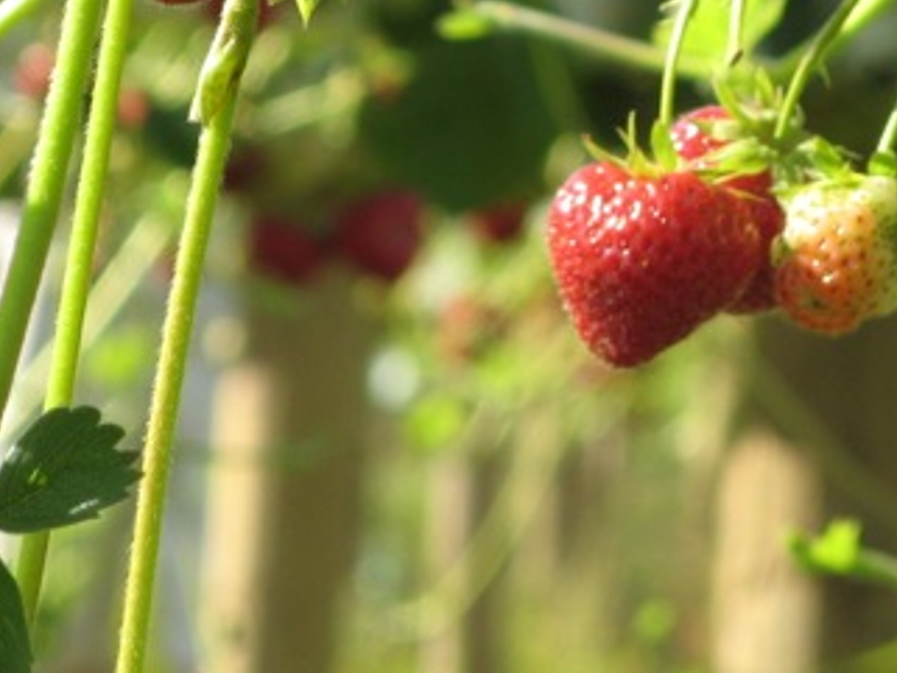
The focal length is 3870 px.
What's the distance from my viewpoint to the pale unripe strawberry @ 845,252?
Measured from the camera, the pale unripe strawberry @ 845,252 is 584 millimetres away.
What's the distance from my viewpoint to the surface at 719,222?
Measured from the camera, the surface at 719,222 is 601 millimetres away.
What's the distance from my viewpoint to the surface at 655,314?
Measured from the camera, the surface at 655,314 is 585 millimetres away.
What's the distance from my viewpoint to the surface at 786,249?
Measured from the camera, the surface at 786,249 is 596 millimetres away.
